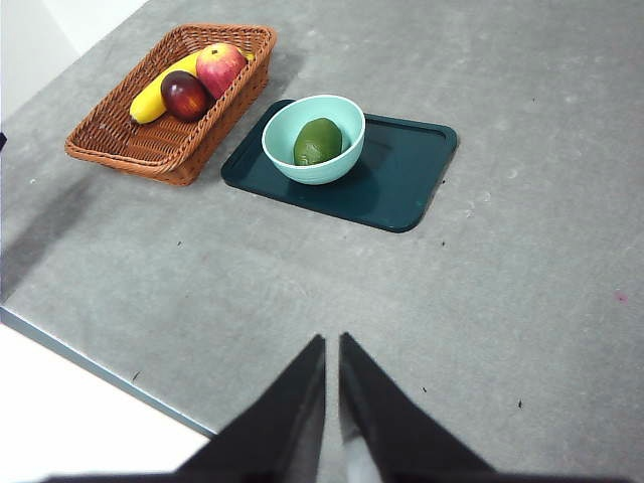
(1) Moving sideways at a steady speed, the banana at pixel [146, 108] would exit the picture slowest by heading which way, left or right?
Solution: right
(2) After spinning the image half a turn, is the banana at pixel [146, 108] on the left-hand side?
Solution: no
